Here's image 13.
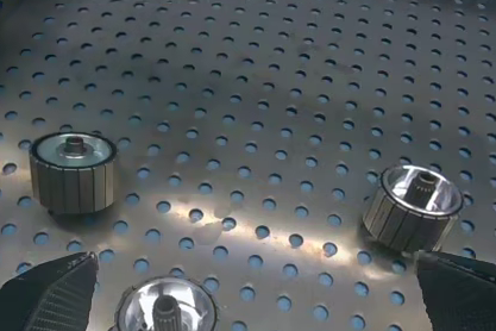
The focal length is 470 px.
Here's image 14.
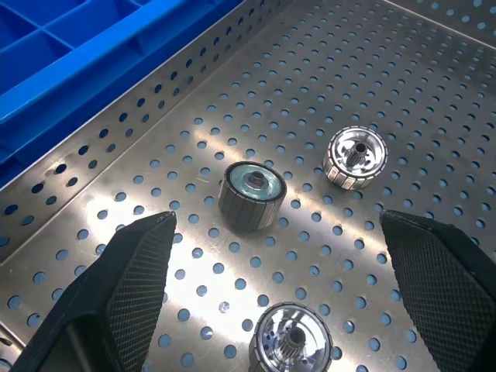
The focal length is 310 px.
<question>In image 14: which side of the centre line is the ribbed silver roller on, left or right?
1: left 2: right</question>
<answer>2</answer>
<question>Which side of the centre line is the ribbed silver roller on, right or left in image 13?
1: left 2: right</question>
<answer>1</answer>
